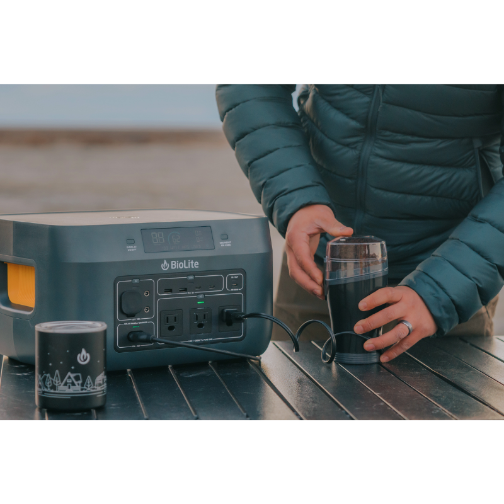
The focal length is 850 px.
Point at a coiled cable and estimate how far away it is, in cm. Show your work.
Position in the image: (300, 332)
Edge pixels: (232, 313), (368, 338)
Apparent size = √((368 − 232)² + (338 − 313)²) = 138 px
Actual size ≈ 20.2 cm
Distance = focal length × actual size / apparent size = 850 × 20.2 / 138 = 124.4 cm
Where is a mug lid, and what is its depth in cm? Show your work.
Position in the image: (71, 326)
Edge pixels: (35, 327), (106, 326)
Apparent size = √((106 − 35)² + (327 − 326)²) = 71 px
Actual size ≈ 8.8 cm
Distance = focal length × actual size / apparent size = 850 × 8.8 / 71 = 105.4 cm
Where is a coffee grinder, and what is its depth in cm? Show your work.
Position in the image: (350, 289)
Edge pixels: (350, 363), (356, 236)
Apparent size = √((356 − 350)² + (363 − 236)²) = 127 px
Actual size ≈ 18.5 cm
Distance = focal length × actual size / apparent size = 850 × 18.5 / 127 = 123.8 cm
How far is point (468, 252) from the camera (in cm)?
127.5
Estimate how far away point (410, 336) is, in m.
1.24
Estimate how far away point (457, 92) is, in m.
1.40
